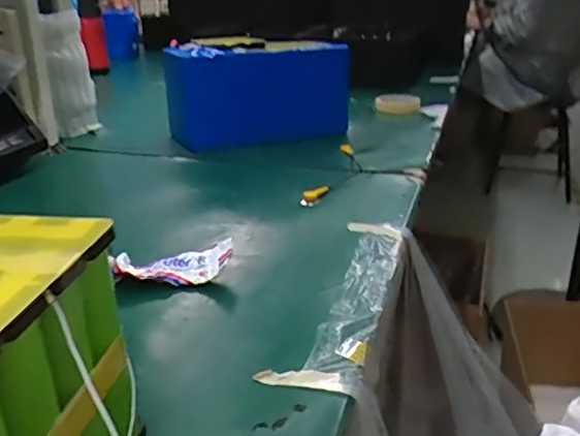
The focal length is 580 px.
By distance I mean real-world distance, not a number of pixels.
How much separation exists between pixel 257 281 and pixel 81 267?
26.7 centimetres

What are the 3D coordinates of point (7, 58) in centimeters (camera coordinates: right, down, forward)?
(-37.1, -20.9, 76.7)

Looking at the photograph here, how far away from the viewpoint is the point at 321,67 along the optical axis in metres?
0.827

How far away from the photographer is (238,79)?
829 millimetres

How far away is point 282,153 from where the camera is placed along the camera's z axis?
83.1 centimetres

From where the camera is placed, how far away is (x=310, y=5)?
1.378 metres

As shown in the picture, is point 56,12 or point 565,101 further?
point 565,101

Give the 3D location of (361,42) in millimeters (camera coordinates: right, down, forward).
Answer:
(165, -404, 1347)

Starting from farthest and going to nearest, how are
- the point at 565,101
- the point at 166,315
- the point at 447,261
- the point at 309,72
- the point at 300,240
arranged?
the point at 565,101, the point at 447,261, the point at 309,72, the point at 300,240, the point at 166,315

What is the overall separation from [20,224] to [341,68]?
627 millimetres

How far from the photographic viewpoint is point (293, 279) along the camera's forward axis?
52.5 centimetres

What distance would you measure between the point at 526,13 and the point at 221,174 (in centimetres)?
98.2

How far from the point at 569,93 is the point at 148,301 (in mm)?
1843

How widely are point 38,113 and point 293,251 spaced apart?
48.4 cm

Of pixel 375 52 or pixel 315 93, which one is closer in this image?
pixel 315 93

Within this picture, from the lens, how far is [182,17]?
160.3 centimetres

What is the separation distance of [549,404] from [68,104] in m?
1.227

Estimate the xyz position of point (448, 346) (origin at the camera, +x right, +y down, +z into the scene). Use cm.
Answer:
(16.9, 13.7, 62.1)

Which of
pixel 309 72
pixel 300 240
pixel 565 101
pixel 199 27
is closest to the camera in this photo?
pixel 300 240

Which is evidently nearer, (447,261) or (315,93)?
(315,93)

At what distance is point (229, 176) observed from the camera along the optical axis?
0.759 metres

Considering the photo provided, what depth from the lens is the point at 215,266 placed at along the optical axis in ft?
1.708

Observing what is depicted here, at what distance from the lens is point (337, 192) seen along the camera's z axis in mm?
707
